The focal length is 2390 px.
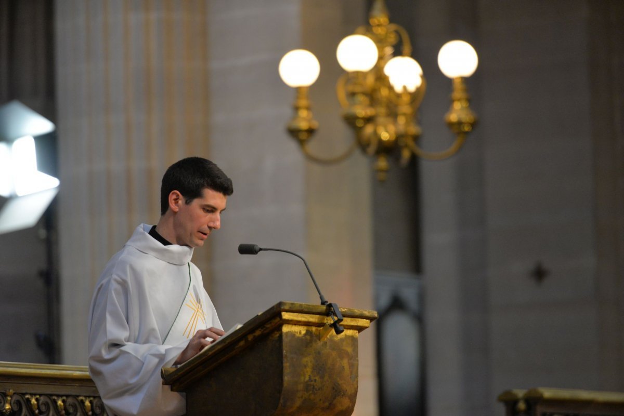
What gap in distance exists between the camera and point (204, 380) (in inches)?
277

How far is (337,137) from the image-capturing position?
67.8ft

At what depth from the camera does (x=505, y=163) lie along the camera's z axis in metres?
23.2

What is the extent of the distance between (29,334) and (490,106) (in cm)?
521

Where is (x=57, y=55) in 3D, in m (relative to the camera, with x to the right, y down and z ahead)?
(-2.17, -1.31, 20.39)

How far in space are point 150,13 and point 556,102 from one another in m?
4.71

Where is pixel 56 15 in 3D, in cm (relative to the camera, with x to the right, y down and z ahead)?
(-219, -165, 2048)

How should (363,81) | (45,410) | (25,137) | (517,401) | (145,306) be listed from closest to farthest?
(145,306)
(45,410)
(517,401)
(363,81)
(25,137)

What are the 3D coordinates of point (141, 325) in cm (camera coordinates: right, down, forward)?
(-53, 37, 742)

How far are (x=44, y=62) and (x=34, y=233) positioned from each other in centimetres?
173

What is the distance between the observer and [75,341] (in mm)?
19234

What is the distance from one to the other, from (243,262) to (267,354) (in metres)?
13.3

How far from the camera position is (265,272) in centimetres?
1989

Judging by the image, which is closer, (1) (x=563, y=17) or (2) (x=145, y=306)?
(2) (x=145, y=306)

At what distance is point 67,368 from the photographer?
9844 mm

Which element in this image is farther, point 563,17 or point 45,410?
point 563,17

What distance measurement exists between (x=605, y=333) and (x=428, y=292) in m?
3.38

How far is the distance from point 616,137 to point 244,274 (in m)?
4.25

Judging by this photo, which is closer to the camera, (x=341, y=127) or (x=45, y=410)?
(x=45, y=410)

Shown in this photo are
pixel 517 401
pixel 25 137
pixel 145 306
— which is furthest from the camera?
pixel 25 137

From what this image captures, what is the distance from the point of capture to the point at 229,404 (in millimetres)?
6895

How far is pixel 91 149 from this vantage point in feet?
65.0

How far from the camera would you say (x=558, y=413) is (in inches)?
516
